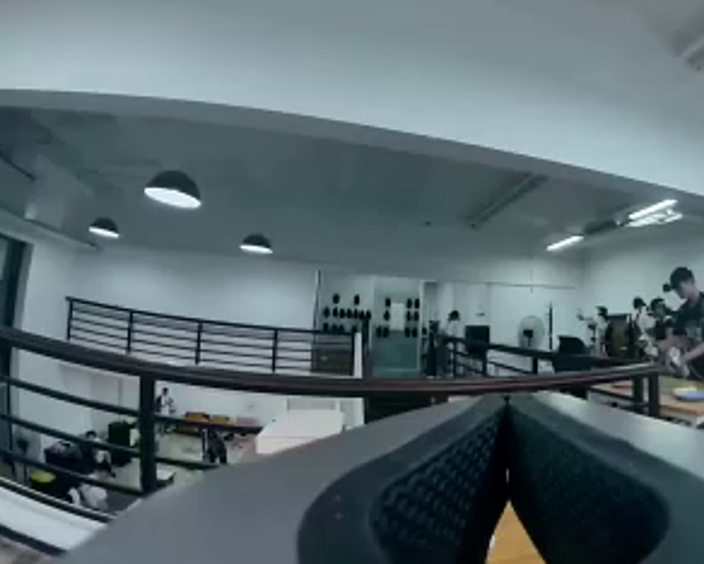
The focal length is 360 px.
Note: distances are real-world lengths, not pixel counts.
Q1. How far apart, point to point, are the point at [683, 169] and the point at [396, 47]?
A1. 207.7cm or so.

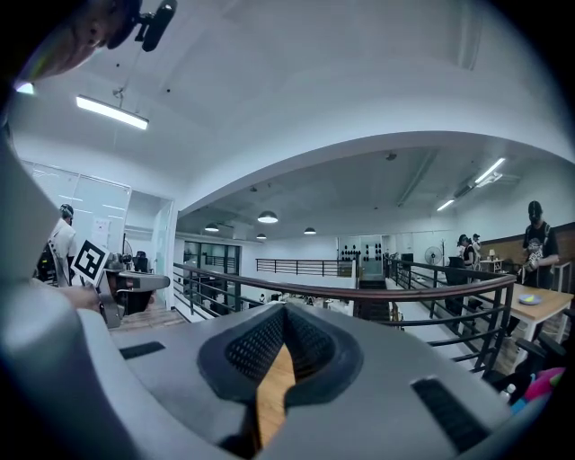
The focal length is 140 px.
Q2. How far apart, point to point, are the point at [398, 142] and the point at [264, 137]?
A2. 143.2cm or so.

